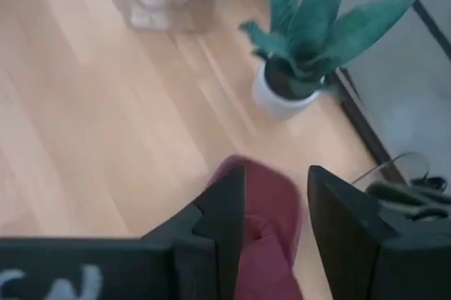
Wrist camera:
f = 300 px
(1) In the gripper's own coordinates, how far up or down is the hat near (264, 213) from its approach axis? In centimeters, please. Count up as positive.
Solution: -21
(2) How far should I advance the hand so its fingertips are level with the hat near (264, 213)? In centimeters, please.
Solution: 27
